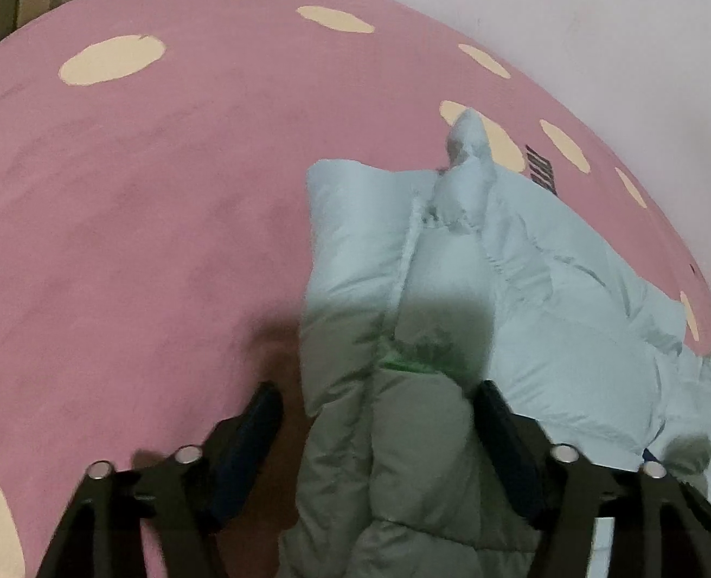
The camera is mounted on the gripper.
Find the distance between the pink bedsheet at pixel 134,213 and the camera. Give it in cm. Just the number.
12.6
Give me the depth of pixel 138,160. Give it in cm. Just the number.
14.9
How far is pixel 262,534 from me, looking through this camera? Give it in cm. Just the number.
9.4
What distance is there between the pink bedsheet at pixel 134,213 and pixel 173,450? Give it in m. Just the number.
0.103
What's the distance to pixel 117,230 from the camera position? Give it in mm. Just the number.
119
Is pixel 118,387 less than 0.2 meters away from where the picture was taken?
Yes.
